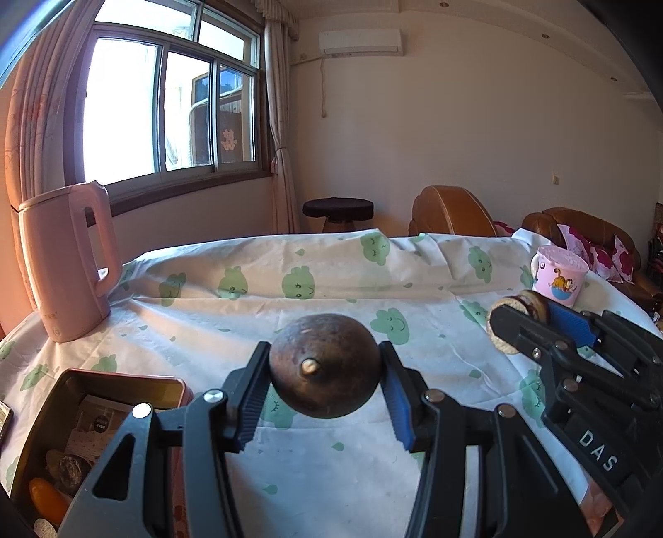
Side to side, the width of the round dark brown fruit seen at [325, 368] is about 0.046 metres.
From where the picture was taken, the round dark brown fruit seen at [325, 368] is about 0.087 metres away.
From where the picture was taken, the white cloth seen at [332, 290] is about 0.337 metres away.
